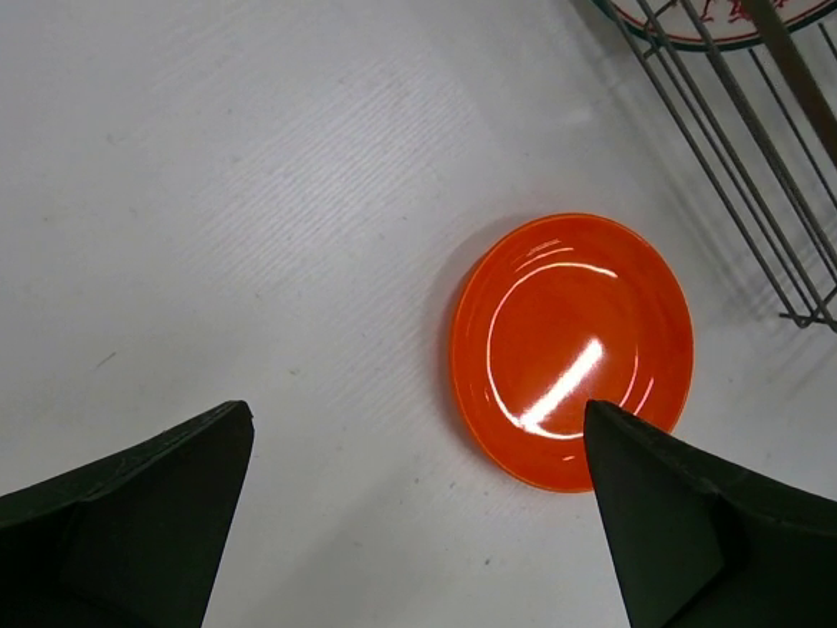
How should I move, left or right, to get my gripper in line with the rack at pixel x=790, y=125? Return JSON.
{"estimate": "right"}

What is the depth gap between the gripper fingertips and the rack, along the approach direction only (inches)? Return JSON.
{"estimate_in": 10.2}

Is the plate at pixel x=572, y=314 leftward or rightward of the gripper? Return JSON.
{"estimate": "right"}

